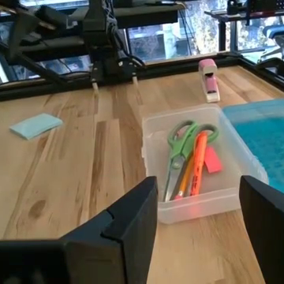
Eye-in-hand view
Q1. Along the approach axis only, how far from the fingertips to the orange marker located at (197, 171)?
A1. 20.2 centimetres

